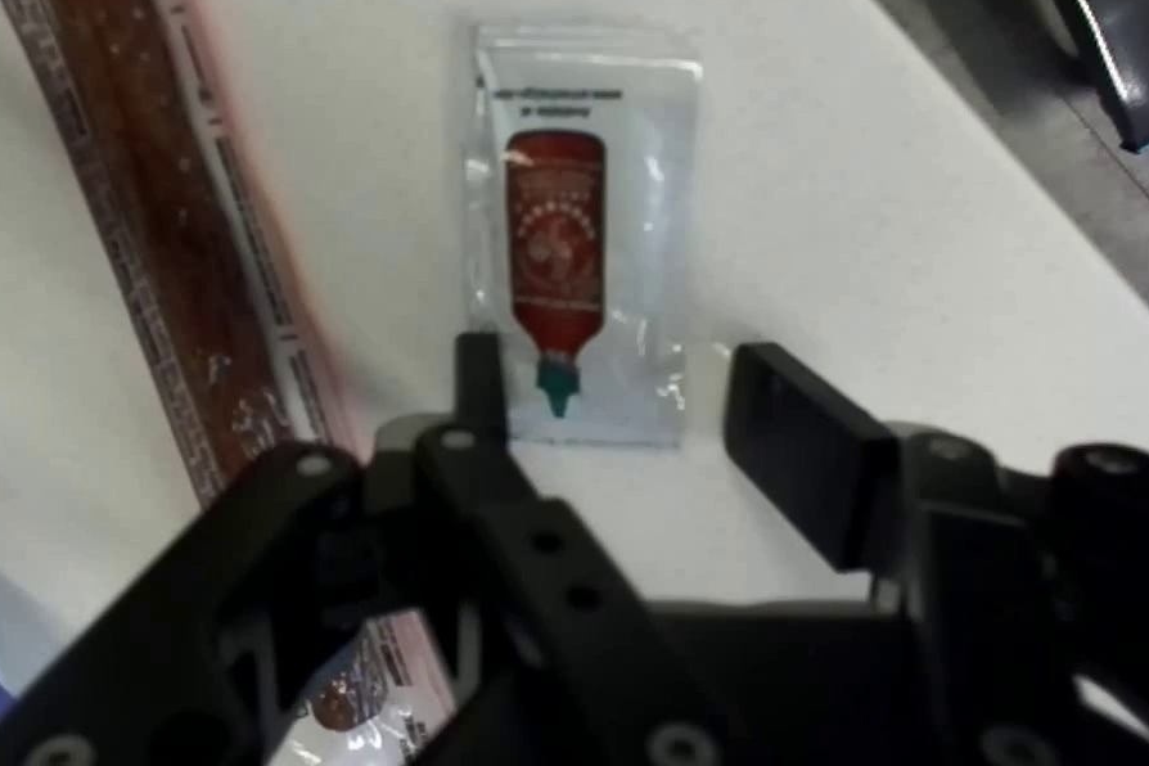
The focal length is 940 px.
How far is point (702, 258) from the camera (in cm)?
15.9
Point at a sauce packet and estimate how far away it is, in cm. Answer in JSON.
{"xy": [589, 86], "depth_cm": 14.7}
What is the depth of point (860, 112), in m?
0.148
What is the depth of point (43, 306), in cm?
17.3
